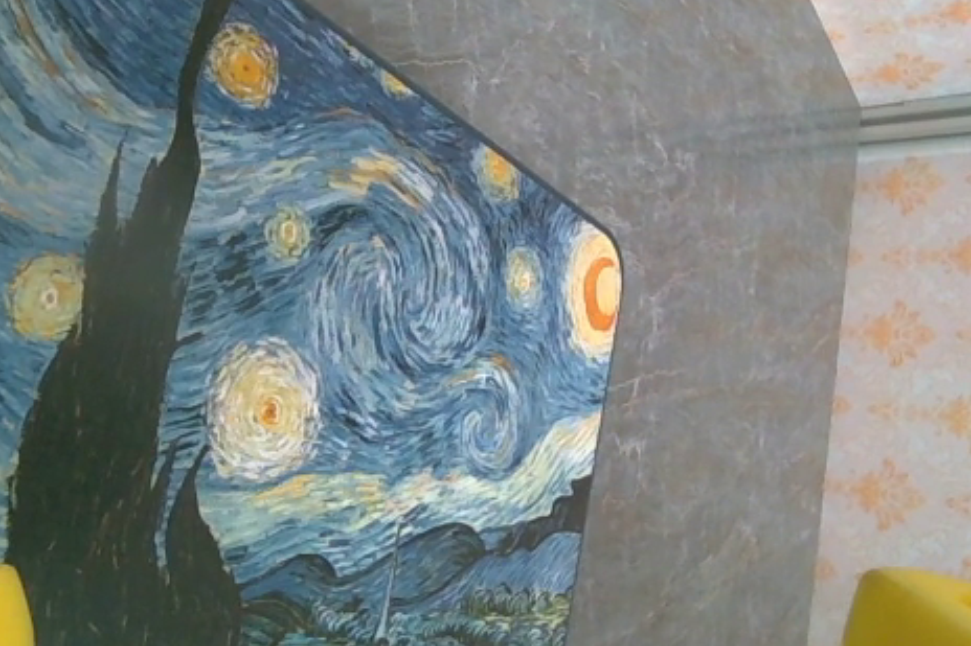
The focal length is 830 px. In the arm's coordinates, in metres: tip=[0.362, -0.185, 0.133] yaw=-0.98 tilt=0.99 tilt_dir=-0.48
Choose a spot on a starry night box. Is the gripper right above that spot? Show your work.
Starry night box: at (164, 314)
Where the gripper would land: (190, 531)
Offset right in the picture ≈ -0.004 m
Offset up in the picture ≈ 0.032 m
Picture right, in the arm's axes = (cos(yaw), sin(yaw)) = (cos(-0.98), sin(-0.98)) = (0.557, -0.830)
Picture up, in the arm's axes = (-sin(yaw), cos(yaw)) = (0.830, 0.557)
Move = offset right · picture right + offset up · picture up = -0.004 · (0.557, -0.830) + 0.032 · (0.830, 0.557) = (0.024, 0.021) m
Goal = tip + move = (0.362, -0.185) + (0.024, 0.021) = (0.386, -0.164) m
Length of the move = √(0.024² + 0.021²) = 0.032 m
Lined up (within 0.02 m)? 0.032 ≥ 0.02, so no
